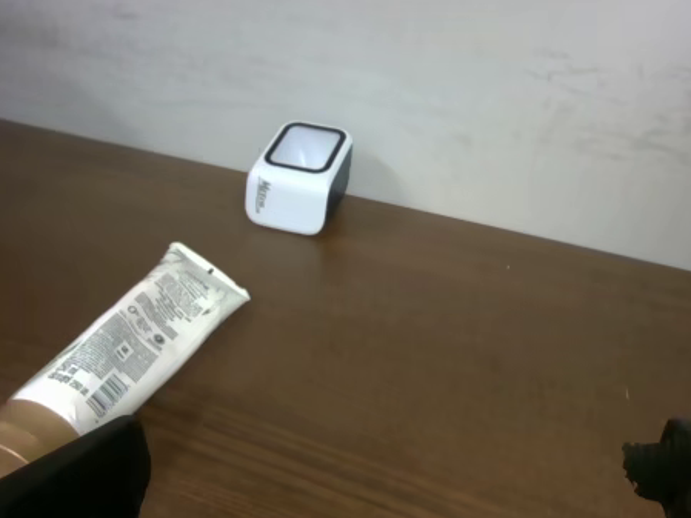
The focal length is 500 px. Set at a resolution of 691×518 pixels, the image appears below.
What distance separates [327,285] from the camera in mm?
466

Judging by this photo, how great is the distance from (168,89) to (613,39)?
21.25 inches

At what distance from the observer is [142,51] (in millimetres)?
670

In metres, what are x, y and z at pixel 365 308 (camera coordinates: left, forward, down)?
(-0.019, 0.437, 0.043)

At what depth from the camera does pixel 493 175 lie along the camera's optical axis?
1.907 ft

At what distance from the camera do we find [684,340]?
0.427 metres

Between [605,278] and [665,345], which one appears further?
[605,278]

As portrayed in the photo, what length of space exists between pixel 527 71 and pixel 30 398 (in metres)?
0.510

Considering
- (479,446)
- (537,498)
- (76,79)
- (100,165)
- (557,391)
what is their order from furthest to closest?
(76,79) > (100,165) > (557,391) > (479,446) > (537,498)

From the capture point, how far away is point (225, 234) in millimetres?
535

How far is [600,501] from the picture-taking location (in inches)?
10.89

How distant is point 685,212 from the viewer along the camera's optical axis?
0.521 m

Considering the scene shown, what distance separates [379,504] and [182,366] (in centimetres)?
16.9

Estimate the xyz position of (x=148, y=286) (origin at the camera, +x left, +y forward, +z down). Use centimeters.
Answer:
(13.5, 36.0, 1.9)

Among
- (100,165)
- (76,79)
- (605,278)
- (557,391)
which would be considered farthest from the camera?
(76,79)

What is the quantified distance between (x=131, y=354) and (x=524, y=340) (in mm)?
296

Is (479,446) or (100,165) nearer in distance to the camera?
(479,446)

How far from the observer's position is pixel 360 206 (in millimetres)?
630

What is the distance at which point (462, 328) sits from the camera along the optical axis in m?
0.421

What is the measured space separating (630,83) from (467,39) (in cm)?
17.6

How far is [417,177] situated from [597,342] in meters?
0.295

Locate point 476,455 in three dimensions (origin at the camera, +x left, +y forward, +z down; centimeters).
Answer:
(-8.2, 30.3, 12.3)

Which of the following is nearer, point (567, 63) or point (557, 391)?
point (557, 391)
